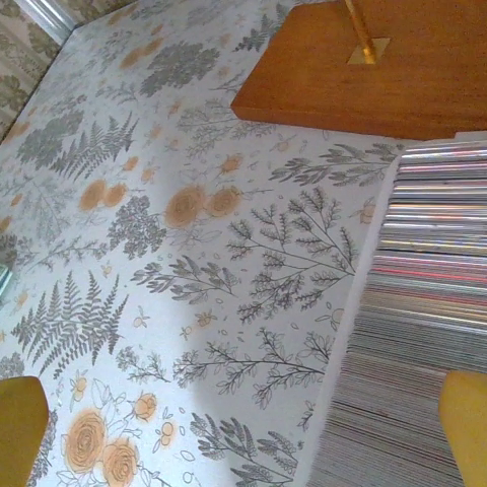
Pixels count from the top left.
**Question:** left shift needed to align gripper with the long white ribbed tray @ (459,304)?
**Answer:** no

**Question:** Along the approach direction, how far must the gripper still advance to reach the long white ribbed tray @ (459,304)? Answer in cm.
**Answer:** 5cm

